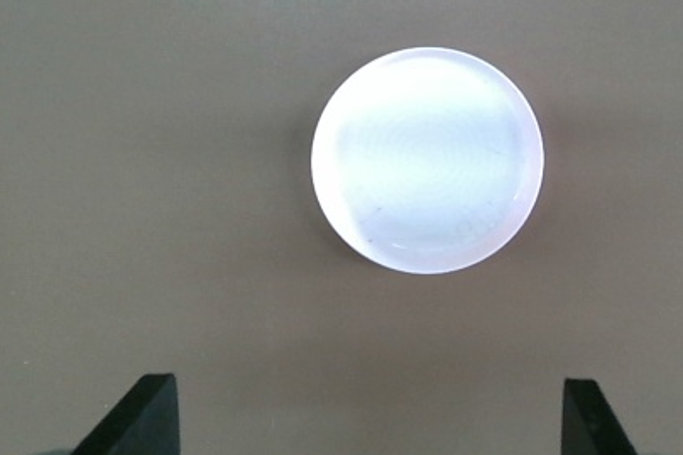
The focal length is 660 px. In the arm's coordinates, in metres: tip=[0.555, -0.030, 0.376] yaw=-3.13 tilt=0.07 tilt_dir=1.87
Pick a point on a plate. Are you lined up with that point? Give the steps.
Plate: at (428, 144)
Spot straight below the gripper: (392, 146)
Gap right in the image ≈ 0.029 m
Gap up in the image ≈ 0.001 m
Image right, in the arm's axes = (cos(yaw), sin(yaw)) = (cos(-3.13), sin(-3.13)) = (-1.000, -0.012)
Image up, in the arm's axes = (-sin(yaw), cos(yaw)) = (0.012, -1.000)
Move = gap right × image right + gap up × image up = 0.029 × (-1.000, -0.012) + 0.001 × (0.012, -1.000) = (-0.029, -0.001) m
New position = tip + move = (0.555, -0.030) + (-0.029, -0.001) = (0.526, -0.031) m
Distance to move = √((-0.029)² + (-0.001)²) = 0.029 m
Lined up (within 0.02 m)? 0.029 ≥ 0.02, so no
